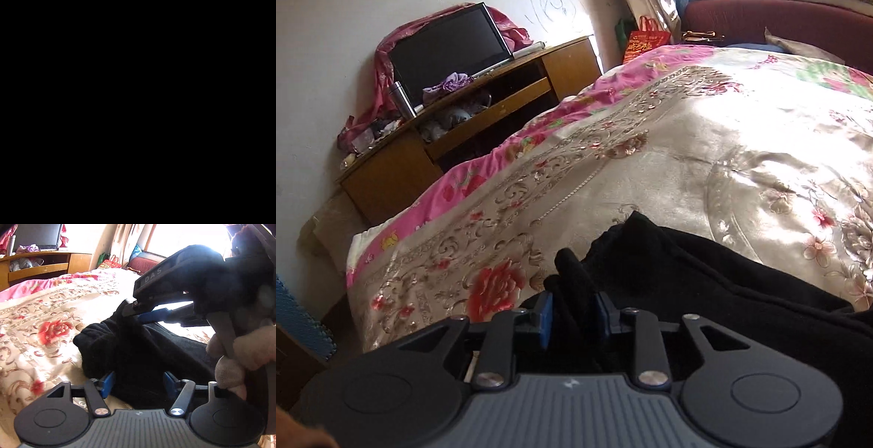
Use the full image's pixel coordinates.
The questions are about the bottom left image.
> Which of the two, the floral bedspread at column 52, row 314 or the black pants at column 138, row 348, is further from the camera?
the floral bedspread
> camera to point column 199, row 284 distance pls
0.074 metres
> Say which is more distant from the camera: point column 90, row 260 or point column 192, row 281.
point column 90, row 260
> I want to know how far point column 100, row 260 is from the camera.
1.949 metres
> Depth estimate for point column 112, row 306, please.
0.373 metres
